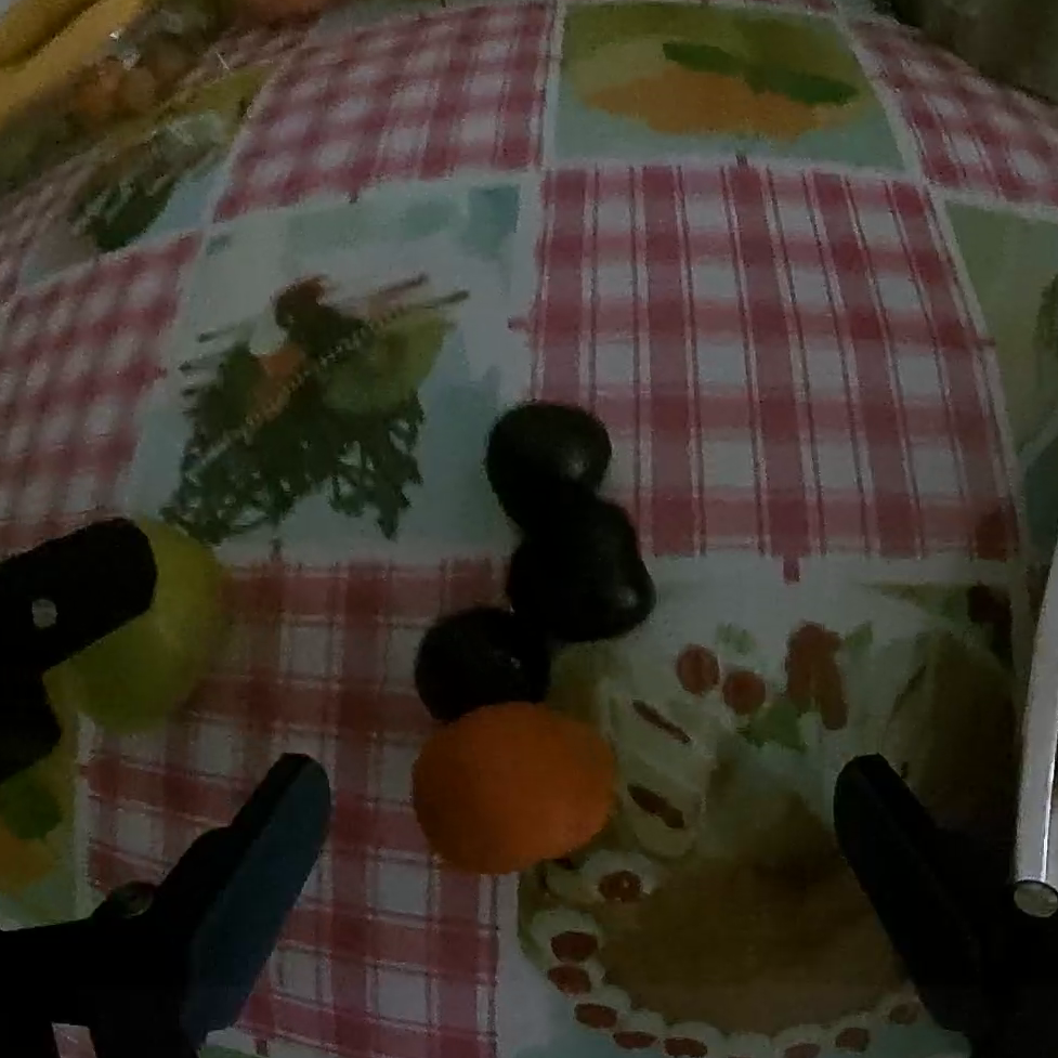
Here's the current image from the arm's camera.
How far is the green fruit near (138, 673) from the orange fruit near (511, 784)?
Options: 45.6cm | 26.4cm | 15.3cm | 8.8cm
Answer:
8.8cm
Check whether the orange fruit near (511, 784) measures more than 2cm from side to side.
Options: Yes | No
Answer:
Yes
